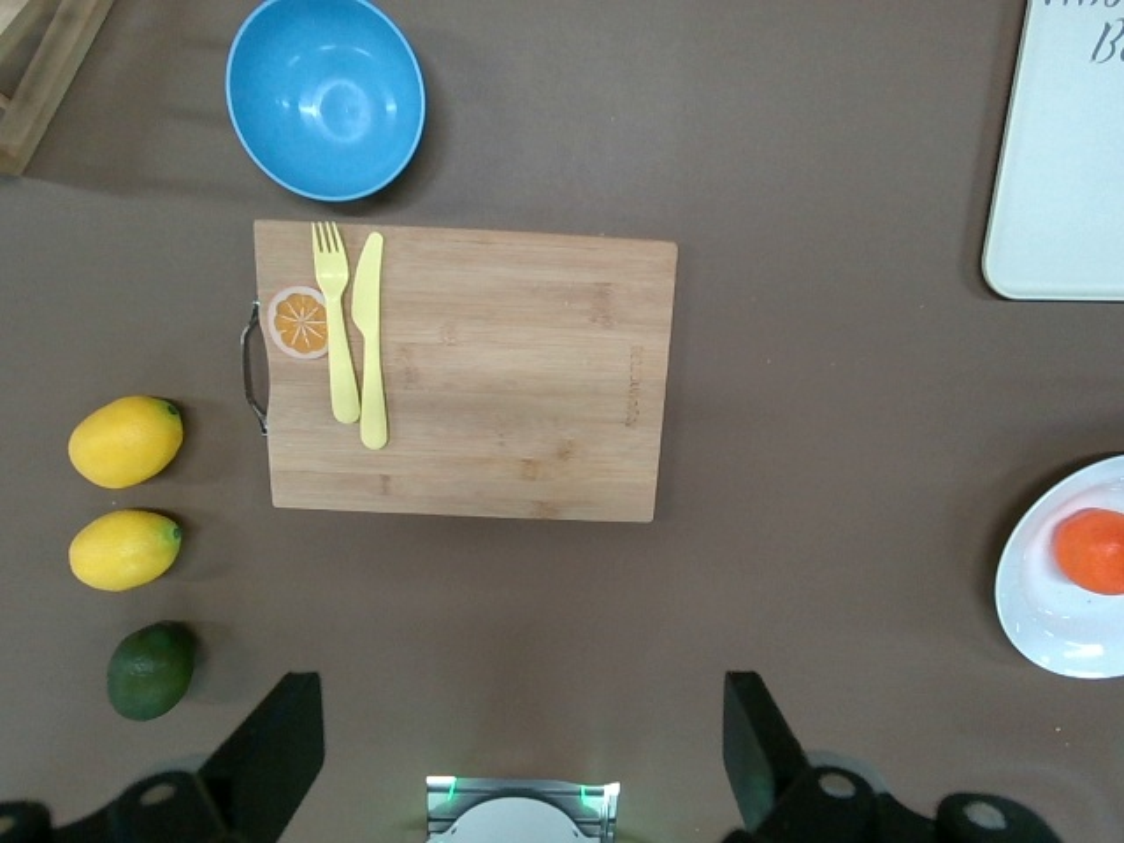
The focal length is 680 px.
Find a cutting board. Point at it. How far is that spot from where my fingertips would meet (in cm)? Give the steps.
Where the fingertips would meet: pixel (524, 686), depth ≈ 16.4 cm
Cutting board: pixel (524, 341), depth ≈ 55.5 cm
Ahead = object depth - fingertip depth = 55.5 - 16.4 = 39.1 cm
Right of the fingertips ≈ -2.5 cm
Down from the fingertips ≈ -13.3 cm
Distance = sqrt(ahead^2 + right^2 + down^2) = sqrt(39.1^2 + (-2.5)^2 + (-13.3)^2) = 41.4 cm
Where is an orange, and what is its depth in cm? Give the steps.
Location: (1091, 536)
Edge pixels: (1087, 510), (1087, 589)
Apparent size = 589 - 510 = 79 px
Actual size ≈ 6.9 cm
Distance from the camera = focal length * actual size / apparent size = 680 * 6.9 / 79 = 59.4 cm
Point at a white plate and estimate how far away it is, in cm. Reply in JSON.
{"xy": [1066, 627], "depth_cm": 64.4}
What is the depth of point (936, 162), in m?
0.54
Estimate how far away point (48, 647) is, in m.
0.62
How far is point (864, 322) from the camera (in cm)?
57.1
